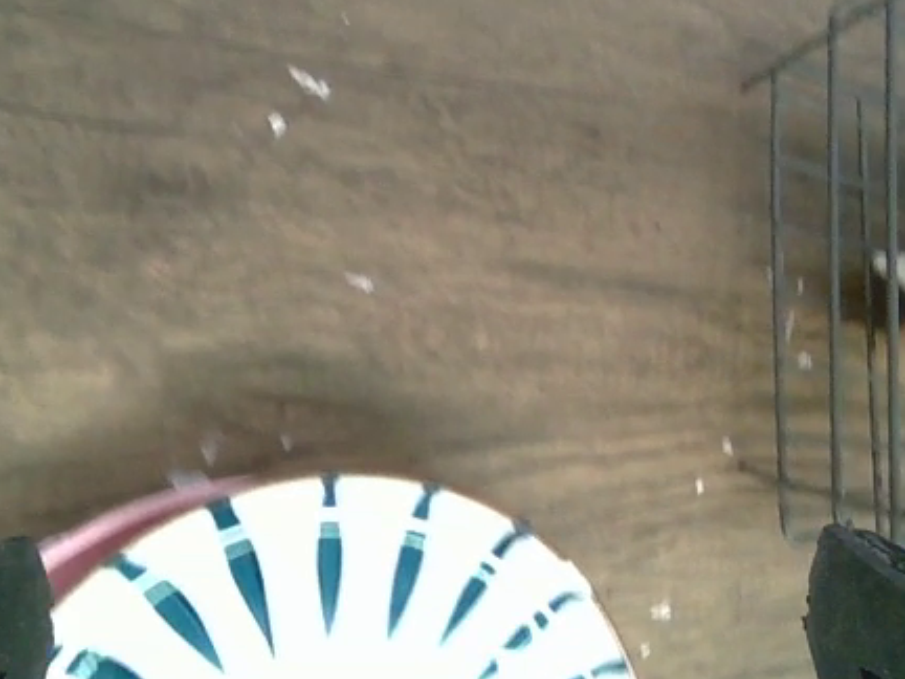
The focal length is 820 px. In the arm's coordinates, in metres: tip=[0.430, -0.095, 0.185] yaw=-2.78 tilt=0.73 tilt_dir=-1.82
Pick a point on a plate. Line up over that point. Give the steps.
Plate: pixel (319, 623)
Spot straight below the gripper: (167, 474)
Error right in the image ≈ 0.039 m
Error up in the image ≈ -0.043 m
Image right, in the arm's axes = (cos(yaw), sin(yaw)) = (cos(-2.78), sin(-2.78)) = (-0.935, -0.354)
Image up, in the arm's axes = (-sin(yaw), cos(yaw)) = (0.354, -0.935)
Move = error right × image right + error up × image up = 0.039 × (-0.935, -0.354) + (-0.043) × (0.354, -0.935) = (-0.052, 0.026) m
Target = tip + move = (0.430, -0.095) + (-0.052, 0.026) = (0.378, -0.069) m
Distance to move = √((-0.052)² + 0.026²) = 0.058 m
Lined up before the move (within 0.02 m)? 0.058 ≥ 0.02, so no
